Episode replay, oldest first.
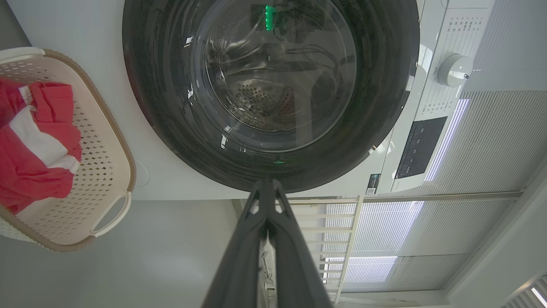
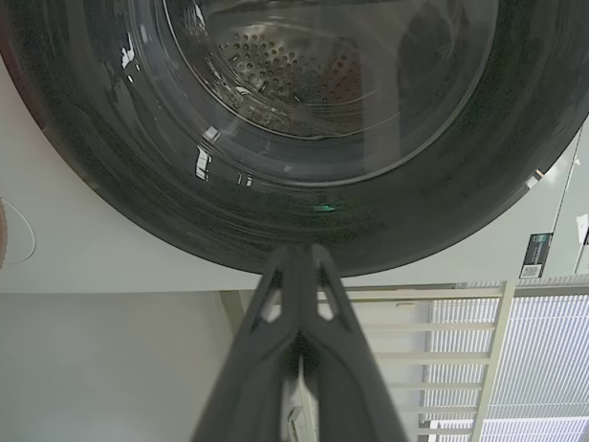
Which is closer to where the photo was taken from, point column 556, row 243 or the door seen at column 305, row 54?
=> The door seen at column 305, row 54.
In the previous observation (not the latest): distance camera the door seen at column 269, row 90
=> 40.9 cm.
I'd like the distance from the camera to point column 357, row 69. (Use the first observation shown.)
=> 33.9 cm.
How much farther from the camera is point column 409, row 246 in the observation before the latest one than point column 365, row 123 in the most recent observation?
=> 131.0 cm.
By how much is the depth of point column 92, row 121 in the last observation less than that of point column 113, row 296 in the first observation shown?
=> 12.0 cm.
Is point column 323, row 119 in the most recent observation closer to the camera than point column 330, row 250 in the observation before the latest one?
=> Yes.
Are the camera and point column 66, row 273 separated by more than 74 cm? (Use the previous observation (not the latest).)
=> No.
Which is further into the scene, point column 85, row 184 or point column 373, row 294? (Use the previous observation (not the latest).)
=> Point column 373, row 294.
